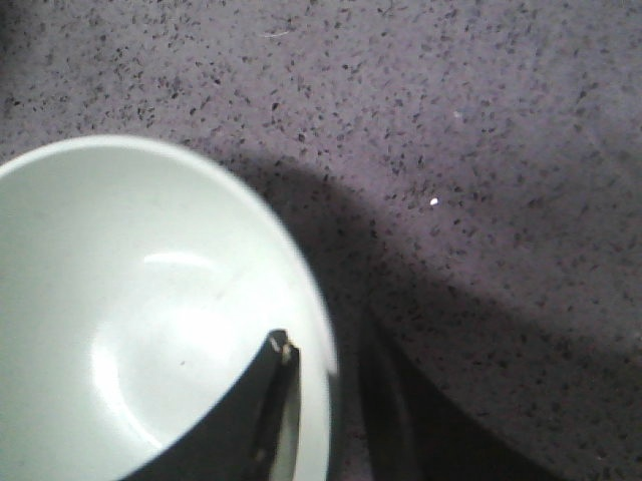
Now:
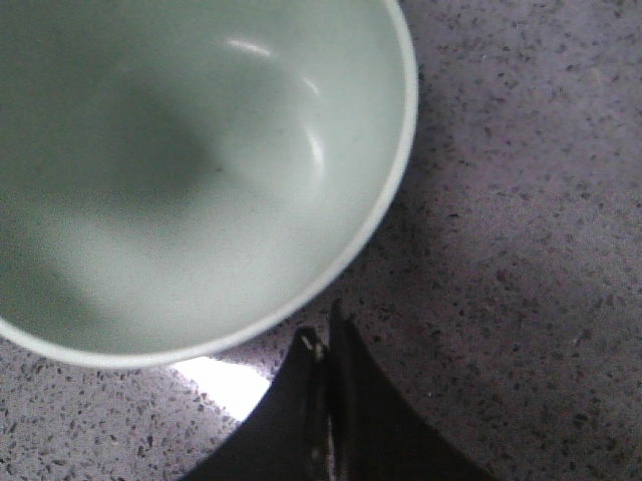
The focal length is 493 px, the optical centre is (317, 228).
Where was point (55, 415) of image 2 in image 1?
out of view
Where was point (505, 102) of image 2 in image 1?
[466, 254]
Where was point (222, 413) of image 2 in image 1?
out of view
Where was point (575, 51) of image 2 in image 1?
[536, 181]
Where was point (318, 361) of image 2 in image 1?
on the gripper
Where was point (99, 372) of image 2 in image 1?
out of view
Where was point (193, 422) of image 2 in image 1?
out of view
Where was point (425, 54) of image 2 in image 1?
[373, 208]
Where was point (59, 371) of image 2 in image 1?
out of view
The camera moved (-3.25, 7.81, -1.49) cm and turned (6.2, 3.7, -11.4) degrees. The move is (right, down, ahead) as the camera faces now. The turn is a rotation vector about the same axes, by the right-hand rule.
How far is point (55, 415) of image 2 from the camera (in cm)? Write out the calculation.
Match in image 1: out of view, so can't triangulate
Estimated depth ≈ 16.3 cm
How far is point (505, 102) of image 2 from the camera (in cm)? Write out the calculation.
Match in image 1: (466, 254)
Lens distortion: small
Corrected for the turn = (466, 254) rotated by (-6.2, -3.7, 11.4) degrees = (421, 333)
Disparity in y = 333 − 102 = 231 px
Pixels from centre = 333 − 228 = 105 px
Depth = (focal length × move down − pixels from centre × move ahead) / disparity = (493 × 7.81 − 105 × (-1.49)) / 231 = (3850.33 − (-156.45)) / 231 = 4006.78 / 231 = 17.3 cm
